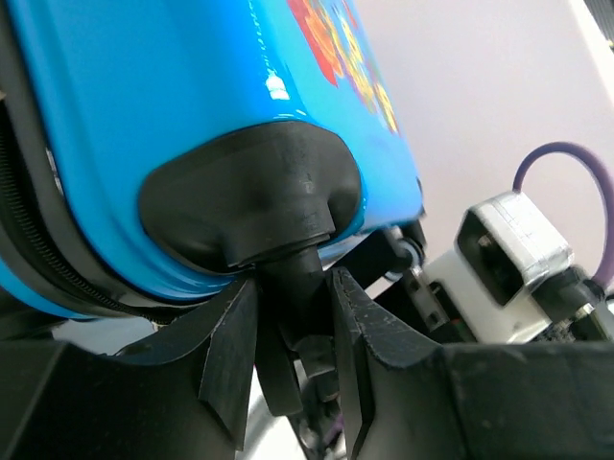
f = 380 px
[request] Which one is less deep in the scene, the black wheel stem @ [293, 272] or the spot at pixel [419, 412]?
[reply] The spot at pixel [419, 412] is the nearer one.
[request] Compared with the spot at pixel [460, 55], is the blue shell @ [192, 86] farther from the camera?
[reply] No
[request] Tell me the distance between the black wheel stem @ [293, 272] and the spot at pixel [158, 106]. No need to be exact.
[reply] Looks like 76 millimetres.
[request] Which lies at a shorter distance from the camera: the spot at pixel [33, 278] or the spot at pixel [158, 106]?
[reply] Closer: the spot at pixel [158, 106]
